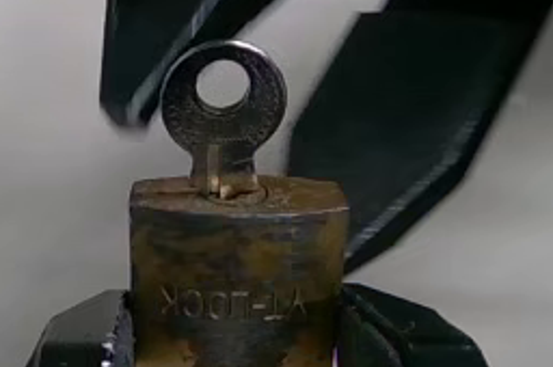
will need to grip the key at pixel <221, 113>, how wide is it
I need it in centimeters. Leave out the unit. 1.3
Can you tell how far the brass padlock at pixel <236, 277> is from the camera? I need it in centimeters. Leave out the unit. 9.3
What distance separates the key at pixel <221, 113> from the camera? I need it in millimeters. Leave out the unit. 94
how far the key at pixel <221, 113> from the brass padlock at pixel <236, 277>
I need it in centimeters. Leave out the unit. 1.8
